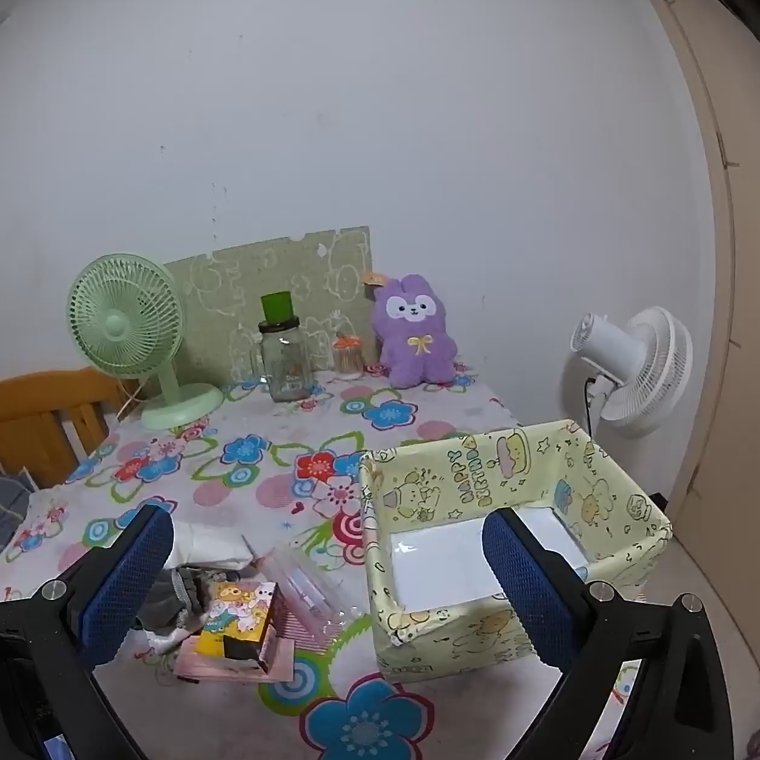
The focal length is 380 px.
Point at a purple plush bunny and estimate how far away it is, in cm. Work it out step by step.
Pixel: (419, 350)
Endpoints: (381, 339), (445, 324)
Apparent size = √((445 - 381)² + (339 - 324)²) = 66 px
Physical size ≈ 11.7 cm
Depth = focal length · physical size / apparent size = 380 · 11.7 / 66 = 67.4 cm
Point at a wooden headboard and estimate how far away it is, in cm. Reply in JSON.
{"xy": [17, 413], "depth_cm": 79.7}
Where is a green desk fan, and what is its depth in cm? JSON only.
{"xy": [125, 311], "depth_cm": 50.6}
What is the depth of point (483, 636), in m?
0.161
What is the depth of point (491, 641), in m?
0.166
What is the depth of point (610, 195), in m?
0.586
